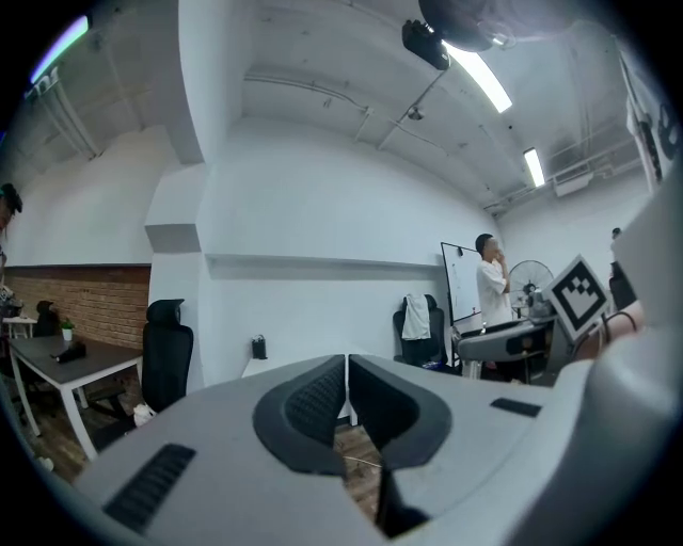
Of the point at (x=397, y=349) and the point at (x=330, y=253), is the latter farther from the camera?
no
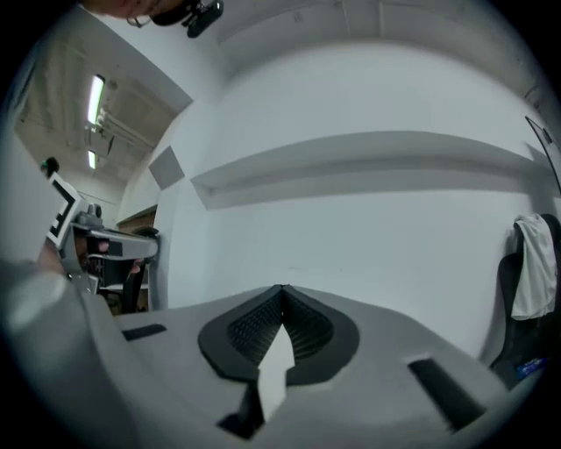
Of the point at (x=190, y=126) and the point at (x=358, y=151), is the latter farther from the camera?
no
